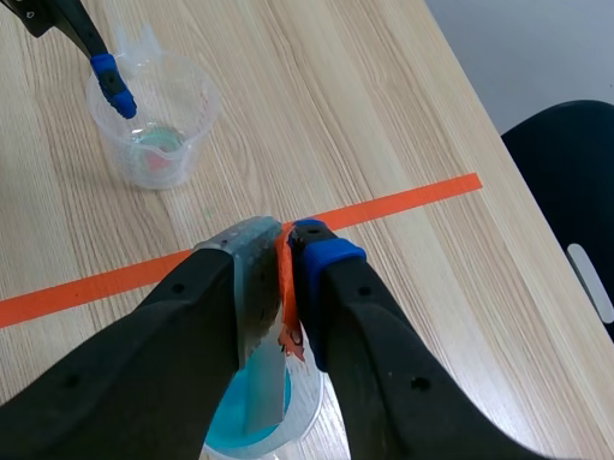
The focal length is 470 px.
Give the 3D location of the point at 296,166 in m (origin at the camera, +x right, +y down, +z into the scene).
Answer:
(-0.010, -0.064, 0.471)

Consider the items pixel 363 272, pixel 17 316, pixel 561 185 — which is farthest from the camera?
pixel 561 185

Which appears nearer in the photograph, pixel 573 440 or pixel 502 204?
pixel 573 440

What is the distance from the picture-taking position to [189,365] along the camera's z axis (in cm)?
8.6

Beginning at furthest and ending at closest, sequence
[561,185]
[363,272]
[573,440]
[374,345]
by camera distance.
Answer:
[561,185]
[573,440]
[363,272]
[374,345]

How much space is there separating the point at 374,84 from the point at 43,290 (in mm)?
392

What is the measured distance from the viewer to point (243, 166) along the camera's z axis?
0.456m

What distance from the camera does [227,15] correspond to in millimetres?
525

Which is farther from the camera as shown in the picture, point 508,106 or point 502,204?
point 508,106

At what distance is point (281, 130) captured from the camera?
0.484m

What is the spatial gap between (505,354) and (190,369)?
43.2 centimetres

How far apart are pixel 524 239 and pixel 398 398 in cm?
50.1

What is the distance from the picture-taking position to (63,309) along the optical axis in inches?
14.42

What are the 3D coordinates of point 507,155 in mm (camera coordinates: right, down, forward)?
(241, -89, 550)

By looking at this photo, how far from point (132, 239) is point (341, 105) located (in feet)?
0.858

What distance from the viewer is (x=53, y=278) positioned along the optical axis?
0.376 m

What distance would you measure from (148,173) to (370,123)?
24.9 centimetres

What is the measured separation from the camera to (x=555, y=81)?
3.203 feet

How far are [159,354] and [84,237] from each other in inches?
14.05

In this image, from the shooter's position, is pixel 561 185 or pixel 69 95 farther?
pixel 561 185

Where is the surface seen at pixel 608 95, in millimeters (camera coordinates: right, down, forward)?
(631, -282, 940)

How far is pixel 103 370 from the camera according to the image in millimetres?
67

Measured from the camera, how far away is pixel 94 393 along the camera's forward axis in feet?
0.204
